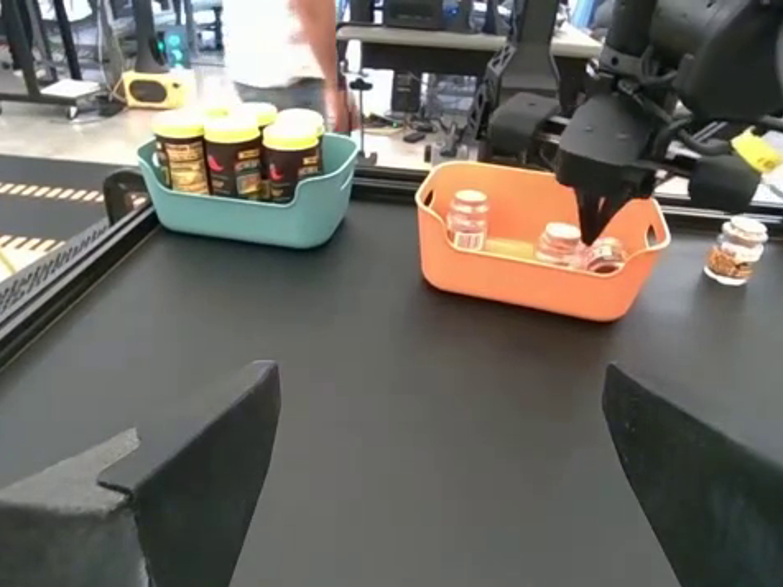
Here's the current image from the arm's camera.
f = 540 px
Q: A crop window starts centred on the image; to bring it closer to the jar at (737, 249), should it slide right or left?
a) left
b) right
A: b
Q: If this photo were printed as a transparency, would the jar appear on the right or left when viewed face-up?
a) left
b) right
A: b
